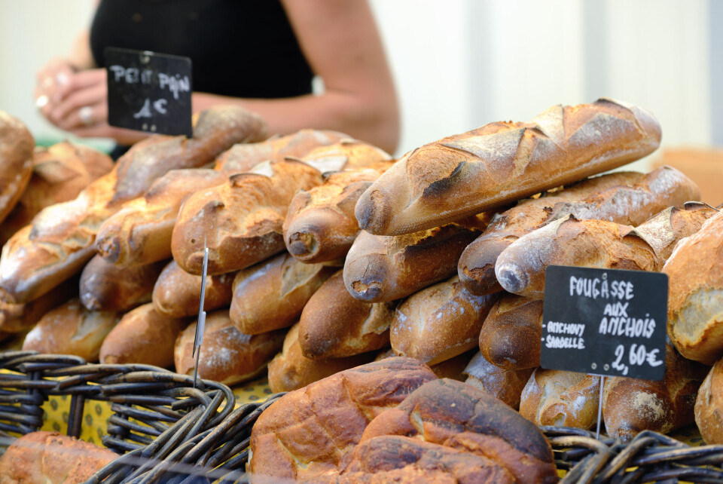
distance from camera to the point at 584,394:
905 mm
the loaf of bread at pixel 504,164-the small chalkboard price sign at pixel 605,321 closer to camera:
the small chalkboard price sign
the point at 32,364 depth:
1132 mm
distance from camera to the point at 6,396:
1160 mm
true distance the loaf of bread at pixel 504,164 to the small chalkboard price sign at pixel 605,321:
215 mm
